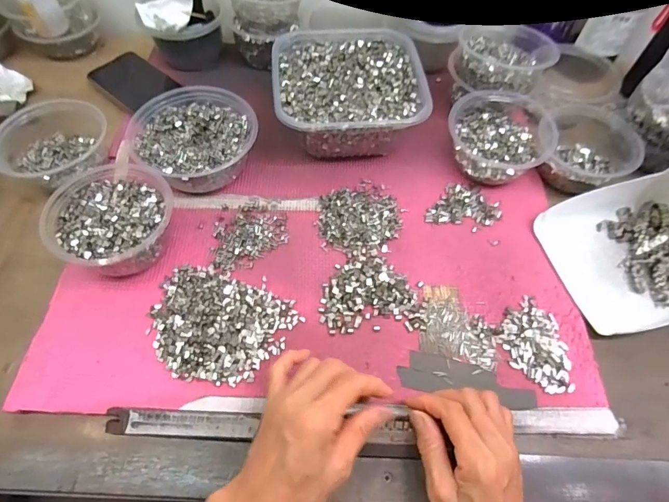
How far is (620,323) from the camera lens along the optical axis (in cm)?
40.1

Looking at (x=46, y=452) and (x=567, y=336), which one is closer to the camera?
(x=46, y=452)

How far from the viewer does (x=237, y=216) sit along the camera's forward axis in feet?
1.511

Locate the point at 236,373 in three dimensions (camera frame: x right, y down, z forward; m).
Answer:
(-0.088, 0.110, 0.373)

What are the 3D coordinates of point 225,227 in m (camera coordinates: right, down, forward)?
(-0.119, -0.026, 0.454)

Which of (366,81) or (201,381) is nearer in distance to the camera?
(201,381)

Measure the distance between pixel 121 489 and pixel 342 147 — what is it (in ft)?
1.277

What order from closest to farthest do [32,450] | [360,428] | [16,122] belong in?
[360,428] < [32,450] < [16,122]

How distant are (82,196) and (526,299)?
0.452m

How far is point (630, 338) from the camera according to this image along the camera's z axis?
411 millimetres

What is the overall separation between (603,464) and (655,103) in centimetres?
39.1

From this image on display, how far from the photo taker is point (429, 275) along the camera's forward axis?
1.426 ft

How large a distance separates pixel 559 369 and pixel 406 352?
140 millimetres

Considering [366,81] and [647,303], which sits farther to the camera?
[366,81]

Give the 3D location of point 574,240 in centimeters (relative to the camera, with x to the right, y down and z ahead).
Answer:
(27.0, -1.2, 46.9)

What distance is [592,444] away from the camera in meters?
0.364

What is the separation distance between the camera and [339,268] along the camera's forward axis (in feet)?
1.422

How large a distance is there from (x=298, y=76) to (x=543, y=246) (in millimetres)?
346

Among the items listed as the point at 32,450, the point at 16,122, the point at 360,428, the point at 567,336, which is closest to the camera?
the point at 360,428

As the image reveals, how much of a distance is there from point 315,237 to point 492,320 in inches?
7.86

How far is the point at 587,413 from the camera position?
368mm

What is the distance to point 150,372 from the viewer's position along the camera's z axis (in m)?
0.372

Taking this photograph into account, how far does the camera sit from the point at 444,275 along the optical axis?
0.436m
